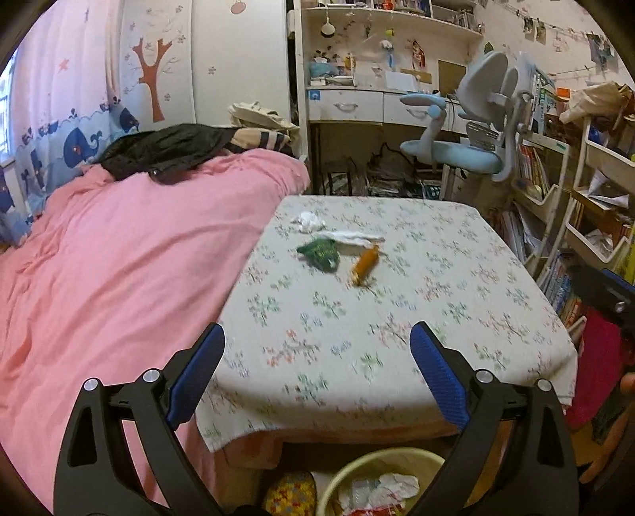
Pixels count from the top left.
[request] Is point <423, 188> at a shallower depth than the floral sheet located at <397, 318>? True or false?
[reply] false
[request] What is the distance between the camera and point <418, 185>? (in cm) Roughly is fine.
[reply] 157
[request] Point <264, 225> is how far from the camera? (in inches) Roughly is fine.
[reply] 19
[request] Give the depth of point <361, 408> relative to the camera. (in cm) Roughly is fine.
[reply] 20
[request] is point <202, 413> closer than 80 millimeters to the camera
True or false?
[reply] false
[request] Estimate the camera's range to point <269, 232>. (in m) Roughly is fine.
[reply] 0.45
